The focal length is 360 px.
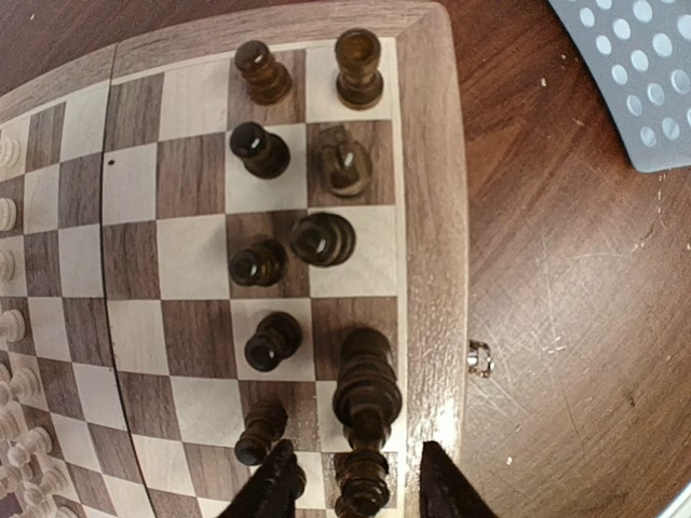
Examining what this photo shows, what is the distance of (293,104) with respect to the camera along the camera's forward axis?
0.119 m

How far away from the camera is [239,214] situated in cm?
12.3

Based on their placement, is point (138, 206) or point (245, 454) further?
point (138, 206)

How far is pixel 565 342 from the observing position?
0.146 meters

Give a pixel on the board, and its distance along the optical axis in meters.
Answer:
(432, 216), 0.121 meters

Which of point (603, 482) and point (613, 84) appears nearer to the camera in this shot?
point (613, 84)

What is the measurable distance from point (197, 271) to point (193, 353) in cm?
3.2

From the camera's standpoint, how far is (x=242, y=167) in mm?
121

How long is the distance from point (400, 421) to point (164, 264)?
10.6 centimetres

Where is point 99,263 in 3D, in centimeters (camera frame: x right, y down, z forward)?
(-10.6, -0.3, 12.6)

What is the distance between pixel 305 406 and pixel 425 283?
6.3 centimetres

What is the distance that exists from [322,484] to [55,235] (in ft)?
0.524

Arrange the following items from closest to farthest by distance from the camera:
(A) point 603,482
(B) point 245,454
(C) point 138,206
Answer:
(B) point 245,454, (C) point 138,206, (A) point 603,482

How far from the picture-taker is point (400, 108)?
11.8 cm

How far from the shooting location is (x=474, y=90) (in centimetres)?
14.0

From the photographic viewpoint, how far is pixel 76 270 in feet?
0.416

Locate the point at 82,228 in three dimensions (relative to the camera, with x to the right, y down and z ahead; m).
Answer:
(-0.117, -0.018, 0.125)

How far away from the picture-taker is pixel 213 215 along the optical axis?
0.404 ft
